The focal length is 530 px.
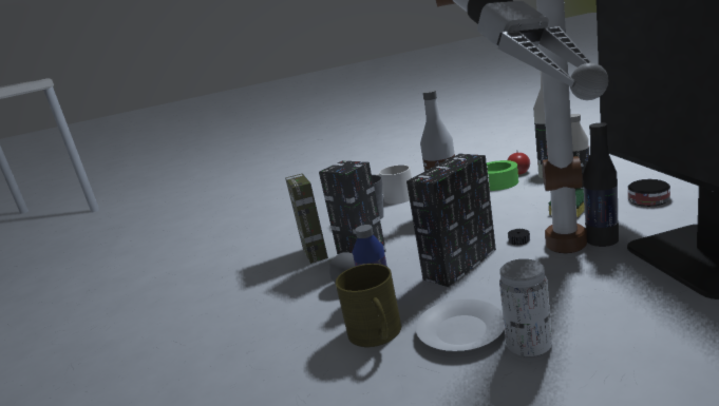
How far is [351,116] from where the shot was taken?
2747mm

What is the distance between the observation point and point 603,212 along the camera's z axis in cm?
96.9

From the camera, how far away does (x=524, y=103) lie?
2.287 meters

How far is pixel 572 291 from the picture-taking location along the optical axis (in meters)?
0.874

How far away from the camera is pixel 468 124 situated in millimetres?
2111

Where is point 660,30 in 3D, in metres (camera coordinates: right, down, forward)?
(0.499, -0.287, 0.857)

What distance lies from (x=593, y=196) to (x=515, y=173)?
0.415 m

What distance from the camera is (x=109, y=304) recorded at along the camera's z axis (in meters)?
1.182

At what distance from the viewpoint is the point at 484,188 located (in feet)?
3.306

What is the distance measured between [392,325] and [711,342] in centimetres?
44.8

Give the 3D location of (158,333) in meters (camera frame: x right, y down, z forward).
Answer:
(-0.371, 0.243, 1.018)

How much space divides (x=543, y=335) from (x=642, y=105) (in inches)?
19.54

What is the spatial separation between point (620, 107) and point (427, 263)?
485mm

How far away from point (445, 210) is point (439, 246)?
0.065 m

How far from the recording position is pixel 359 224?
3.567 ft

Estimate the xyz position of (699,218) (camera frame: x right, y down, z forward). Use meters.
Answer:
(0.582, 0.027, 0.881)

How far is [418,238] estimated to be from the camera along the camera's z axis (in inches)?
38.40
